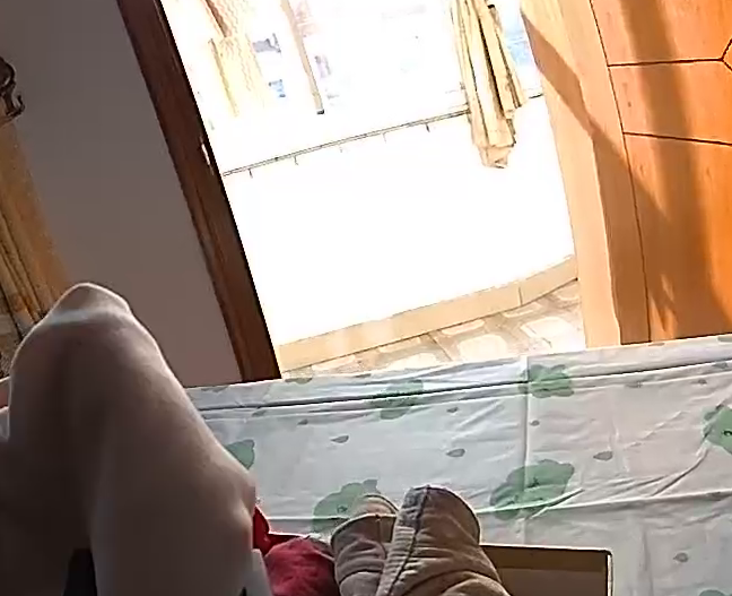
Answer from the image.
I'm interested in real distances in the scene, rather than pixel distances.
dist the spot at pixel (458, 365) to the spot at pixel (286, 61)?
234.9cm
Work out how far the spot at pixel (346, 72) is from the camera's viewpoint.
277.9cm
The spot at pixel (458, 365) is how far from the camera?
61.4cm
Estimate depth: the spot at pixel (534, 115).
292.1cm
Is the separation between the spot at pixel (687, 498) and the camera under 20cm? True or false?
false
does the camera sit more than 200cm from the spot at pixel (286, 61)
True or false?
true
